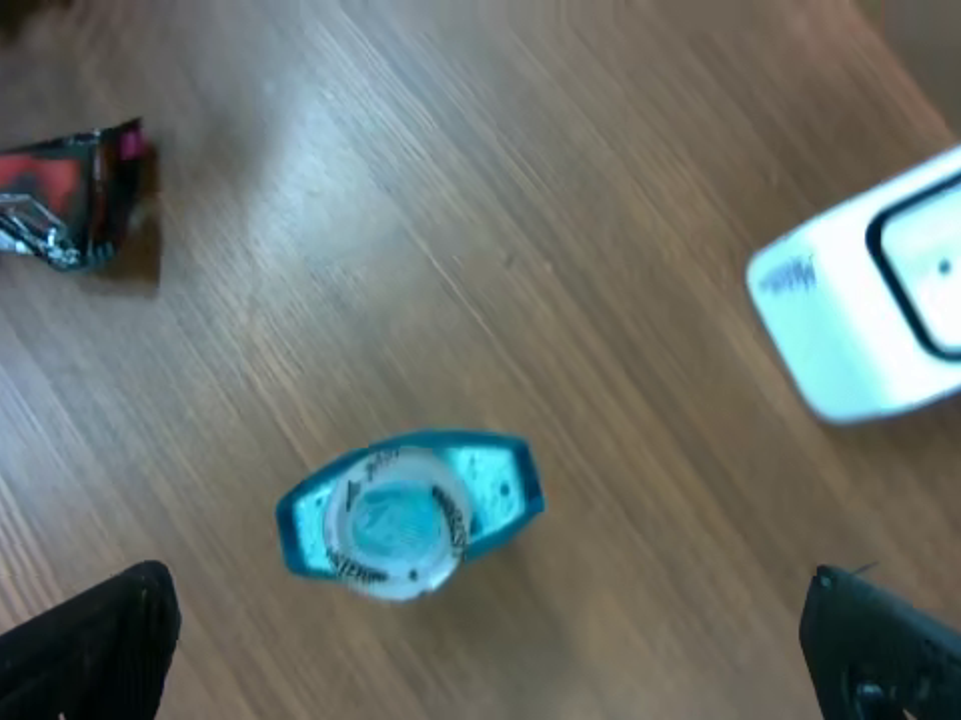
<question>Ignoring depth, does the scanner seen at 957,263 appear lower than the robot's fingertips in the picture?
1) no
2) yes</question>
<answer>1)</answer>
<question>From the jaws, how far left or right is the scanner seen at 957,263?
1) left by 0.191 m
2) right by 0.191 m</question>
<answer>2)</answer>
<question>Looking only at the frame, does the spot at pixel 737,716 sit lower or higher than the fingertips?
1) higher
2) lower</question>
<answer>2)</answer>
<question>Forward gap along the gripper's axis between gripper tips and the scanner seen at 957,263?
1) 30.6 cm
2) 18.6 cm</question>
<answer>2)</answer>
